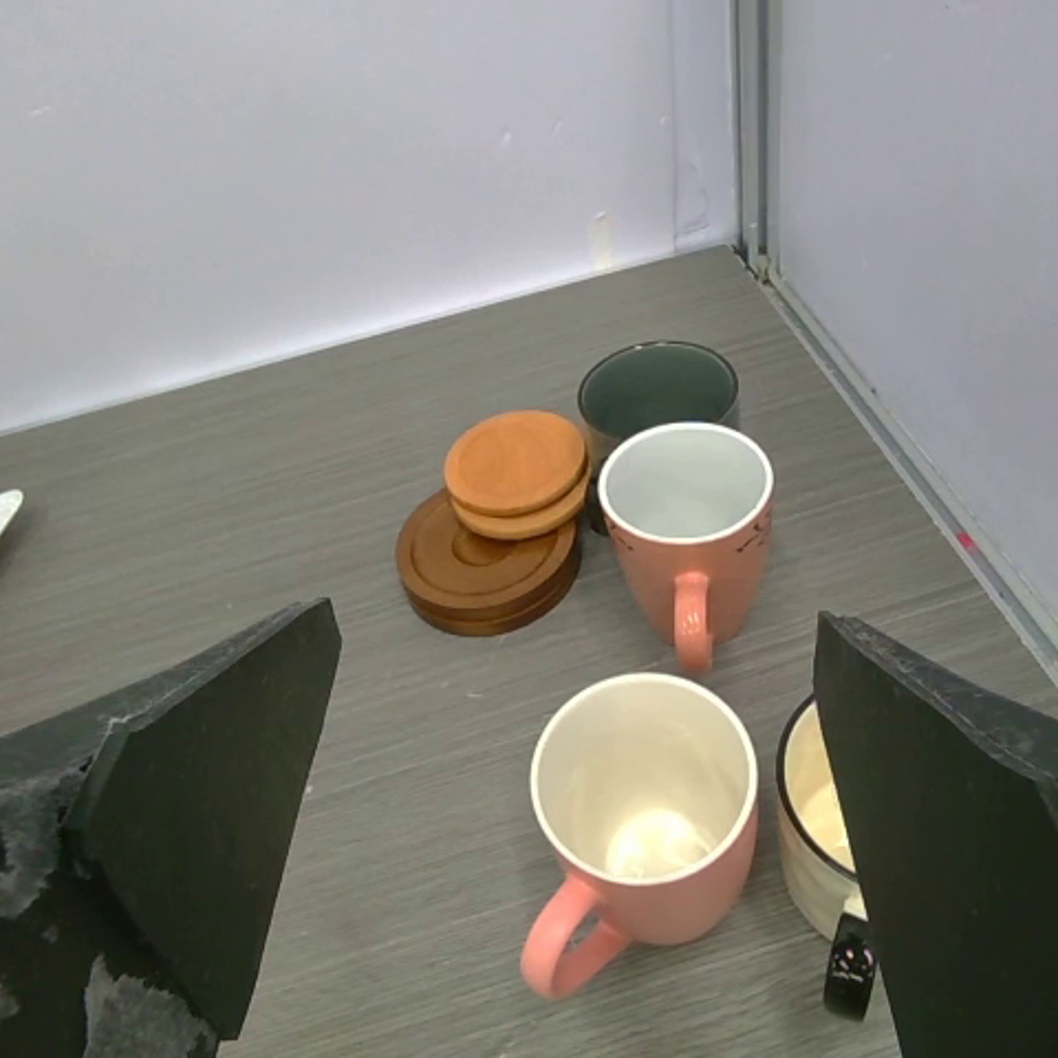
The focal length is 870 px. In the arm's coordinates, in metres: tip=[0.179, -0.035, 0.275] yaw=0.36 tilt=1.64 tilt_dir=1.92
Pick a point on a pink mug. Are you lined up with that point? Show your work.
Pink mug: pixel (642, 765)
Spot straight below the gripper: (696, 1038)
Gap right in the image ~ -0.010 m
Gap up in the image ~ 0.089 m
Image right, in the arm's axes = (cos(yaw), sin(yaw)) = (cos(0.36), sin(0.36)) = (0.936, 0.352)
Image up, in the arm's axes = (-sin(yaw), cos(yaw)) = (-0.352, 0.936)
Move = gap right * image right + gap up * image up = -0.010 * (0.936, 0.352) + 0.089 * (-0.352, 0.936) = (-0.041, 0.080) m
New position = tip + move = (0.179, -0.035) + (-0.041, 0.080) = (0.138, 0.045) m
Distance to move = sqrt((-0.041)**2 + 0.080**2) = 0.090 m
Lined up (within 0.02 m)? 0.090 >= 0.02, so no
